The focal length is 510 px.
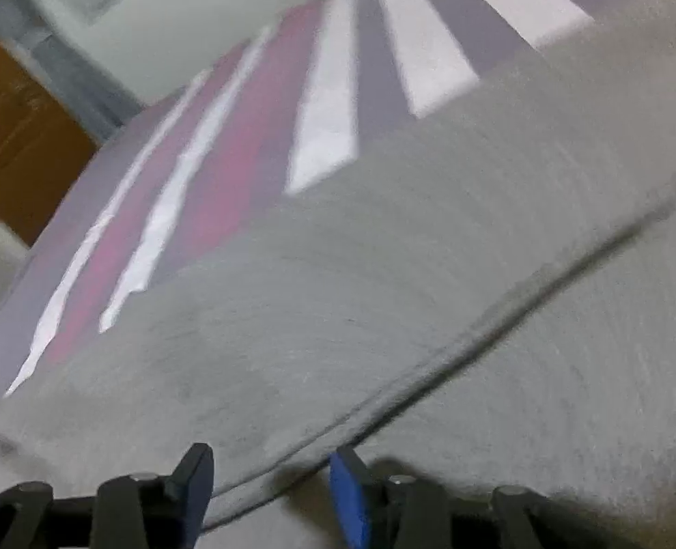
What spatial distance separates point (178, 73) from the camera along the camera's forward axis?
168.9cm

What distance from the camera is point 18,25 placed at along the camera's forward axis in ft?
4.354

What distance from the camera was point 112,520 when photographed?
2.71 inches

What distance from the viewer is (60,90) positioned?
1.537 metres

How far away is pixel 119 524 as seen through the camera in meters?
0.068

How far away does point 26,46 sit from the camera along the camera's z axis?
1392 millimetres

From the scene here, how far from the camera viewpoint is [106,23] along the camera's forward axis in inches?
60.14

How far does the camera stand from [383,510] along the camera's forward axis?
89 mm

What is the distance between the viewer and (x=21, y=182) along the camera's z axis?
1.804m
